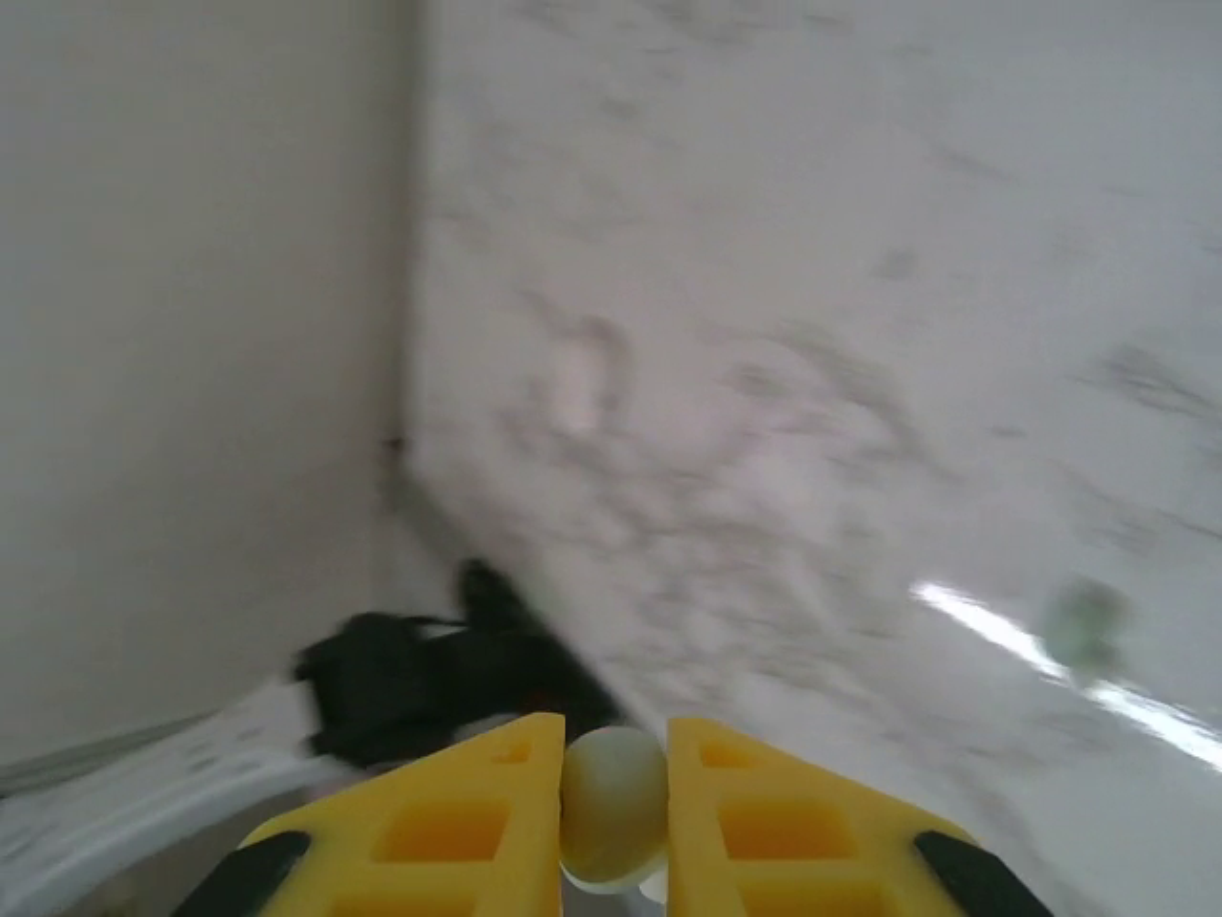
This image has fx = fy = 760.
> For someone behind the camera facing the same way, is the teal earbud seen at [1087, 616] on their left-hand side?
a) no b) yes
a
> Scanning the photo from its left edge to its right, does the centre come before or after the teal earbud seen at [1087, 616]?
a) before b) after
a
